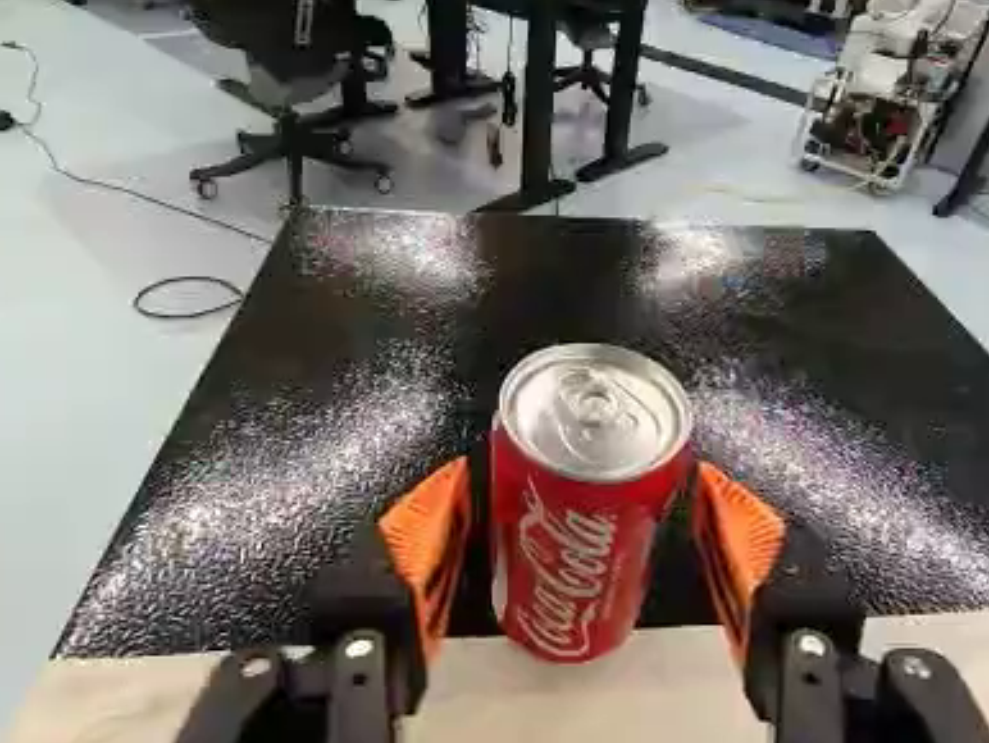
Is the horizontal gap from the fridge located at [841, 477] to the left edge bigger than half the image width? yes
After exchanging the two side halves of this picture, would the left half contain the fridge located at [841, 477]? yes
